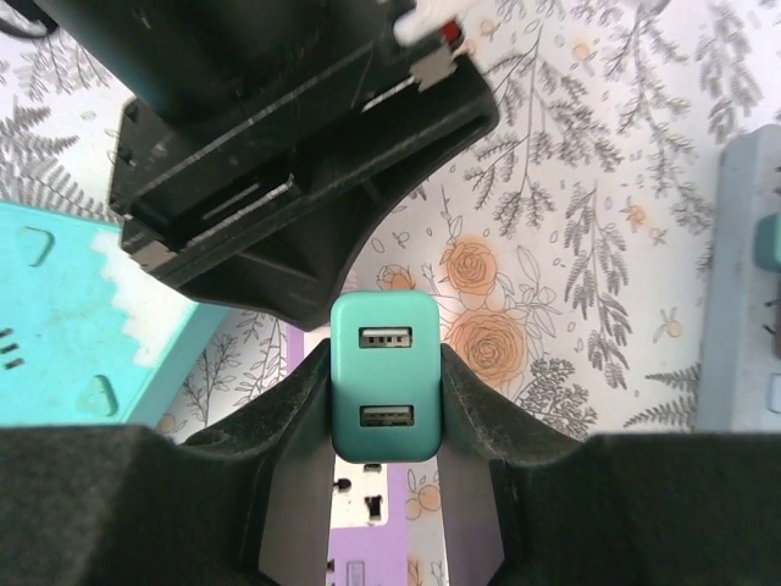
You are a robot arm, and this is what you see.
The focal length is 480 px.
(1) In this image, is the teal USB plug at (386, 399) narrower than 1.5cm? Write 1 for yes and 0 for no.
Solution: 0
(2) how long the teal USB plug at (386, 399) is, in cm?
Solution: 3.9
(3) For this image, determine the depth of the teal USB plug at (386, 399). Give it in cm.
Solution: 11.0
